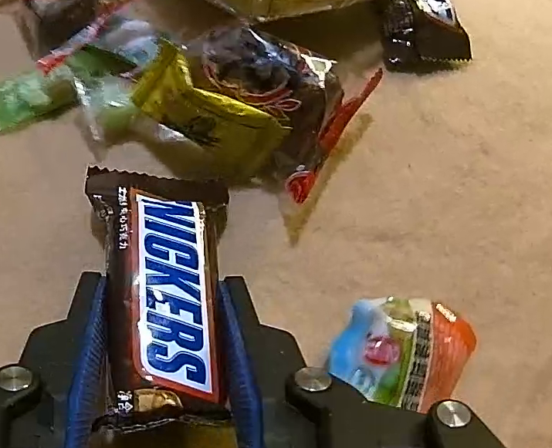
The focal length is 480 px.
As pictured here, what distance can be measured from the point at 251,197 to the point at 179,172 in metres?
0.03

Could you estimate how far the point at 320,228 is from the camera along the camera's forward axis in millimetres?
150

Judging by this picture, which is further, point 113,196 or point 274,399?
point 113,196

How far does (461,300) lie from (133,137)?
0.402ft

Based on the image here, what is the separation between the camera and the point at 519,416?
5.18 inches

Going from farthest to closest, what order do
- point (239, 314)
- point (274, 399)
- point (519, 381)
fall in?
point (519, 381) → point (239, 314) → point (274, 399)

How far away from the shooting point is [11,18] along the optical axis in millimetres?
168

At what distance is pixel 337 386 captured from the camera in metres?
0.08

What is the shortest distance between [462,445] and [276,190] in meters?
0.10

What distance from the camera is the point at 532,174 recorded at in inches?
6.66

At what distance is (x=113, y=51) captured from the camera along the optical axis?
0.497 ft

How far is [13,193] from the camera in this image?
0.456 ft

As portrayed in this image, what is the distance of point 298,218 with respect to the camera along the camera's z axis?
0.15 metres

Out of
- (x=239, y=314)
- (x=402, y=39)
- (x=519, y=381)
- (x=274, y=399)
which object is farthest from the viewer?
(x=402, y=39)

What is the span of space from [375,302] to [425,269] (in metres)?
0.03

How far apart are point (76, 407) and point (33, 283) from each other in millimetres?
72

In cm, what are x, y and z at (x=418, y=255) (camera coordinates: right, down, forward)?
(4.7, 1.1, 15.1)

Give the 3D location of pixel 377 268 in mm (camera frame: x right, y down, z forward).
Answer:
(32, 14, 147)

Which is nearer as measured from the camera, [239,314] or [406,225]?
[239,314]

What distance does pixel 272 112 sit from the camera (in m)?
0.14

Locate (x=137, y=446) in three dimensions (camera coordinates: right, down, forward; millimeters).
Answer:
(-34, 62, 116)

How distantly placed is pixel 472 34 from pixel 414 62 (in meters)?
0.04

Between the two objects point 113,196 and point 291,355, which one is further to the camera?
point 113,196
